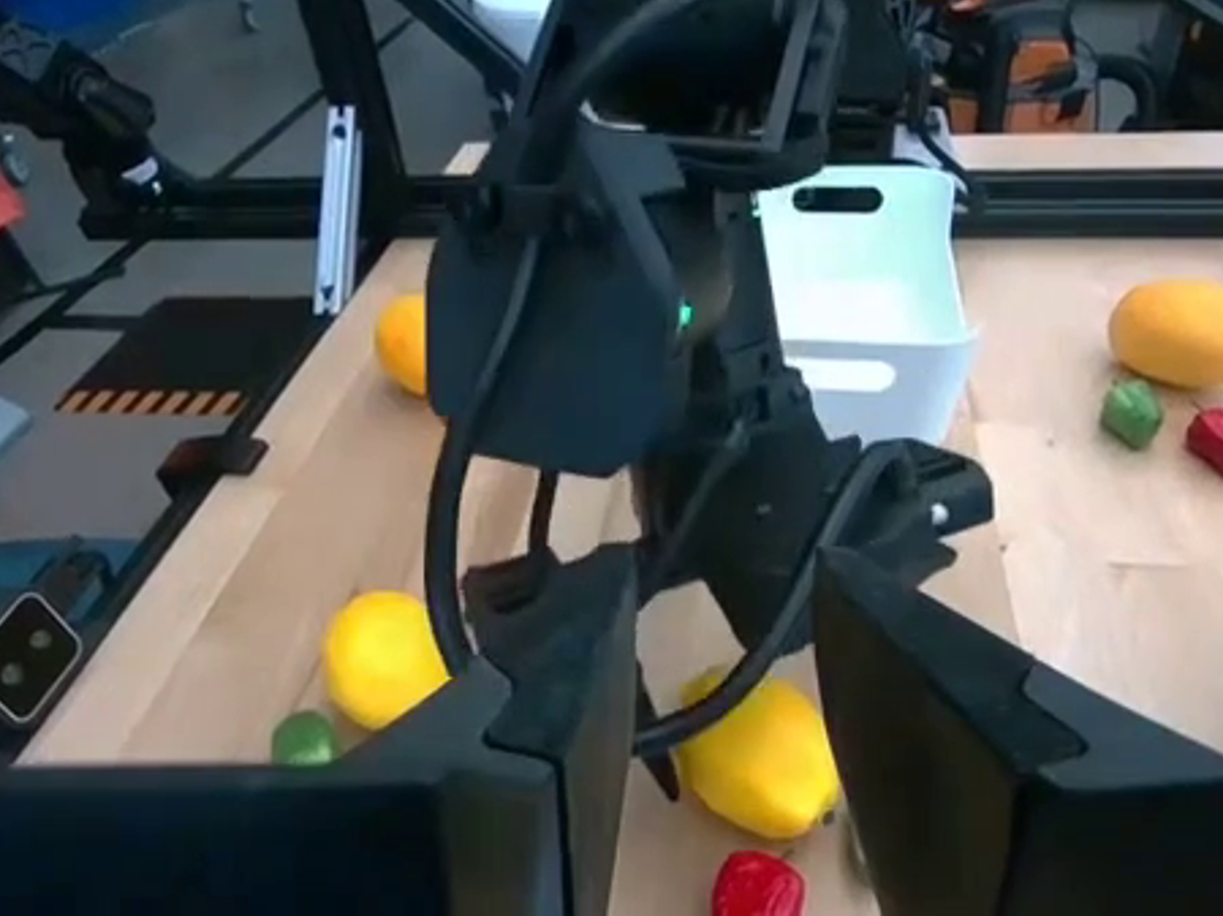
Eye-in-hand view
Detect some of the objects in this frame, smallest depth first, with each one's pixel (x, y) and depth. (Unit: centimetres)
1. yellow lemon: [767, 767]; 30.2 cm
2. green lime: [308, 737]; 34.0 cm
3. yellow lemon: [381, 659]; 34.1 cm

